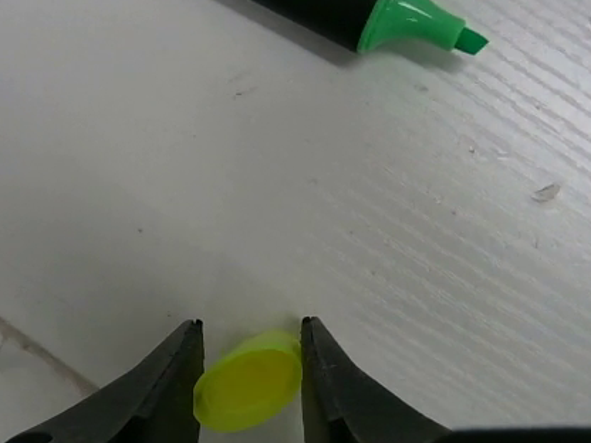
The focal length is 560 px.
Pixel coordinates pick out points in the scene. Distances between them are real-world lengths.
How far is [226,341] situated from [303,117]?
2.60 inches

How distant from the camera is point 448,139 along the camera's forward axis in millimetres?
152

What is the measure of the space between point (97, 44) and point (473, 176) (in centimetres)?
11.0

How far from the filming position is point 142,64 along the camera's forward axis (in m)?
0.159

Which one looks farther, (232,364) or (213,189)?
(213,189)

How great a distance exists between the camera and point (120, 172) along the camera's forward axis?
0.523 feet

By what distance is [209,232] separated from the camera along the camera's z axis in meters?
0.158

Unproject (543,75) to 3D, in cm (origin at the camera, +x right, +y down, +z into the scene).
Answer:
(6.4, -3.8, 15.0)

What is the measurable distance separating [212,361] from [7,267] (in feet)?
0.221

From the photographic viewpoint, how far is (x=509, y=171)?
15.1cm

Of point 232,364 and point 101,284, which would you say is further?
point 101,284

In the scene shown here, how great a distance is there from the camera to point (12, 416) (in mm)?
161

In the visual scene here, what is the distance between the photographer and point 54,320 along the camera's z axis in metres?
0.161

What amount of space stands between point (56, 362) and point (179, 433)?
0.080m

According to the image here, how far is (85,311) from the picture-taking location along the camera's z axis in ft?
0.527

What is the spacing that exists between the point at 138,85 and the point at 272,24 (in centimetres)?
4.1

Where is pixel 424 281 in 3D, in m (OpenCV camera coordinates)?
(0.035, 0.016, 0.153)

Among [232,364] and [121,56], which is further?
[121,56]

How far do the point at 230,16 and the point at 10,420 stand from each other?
134 mm

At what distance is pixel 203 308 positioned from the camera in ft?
0.519

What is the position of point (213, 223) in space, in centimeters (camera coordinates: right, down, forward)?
(-2.3, 0.1, 15.7)
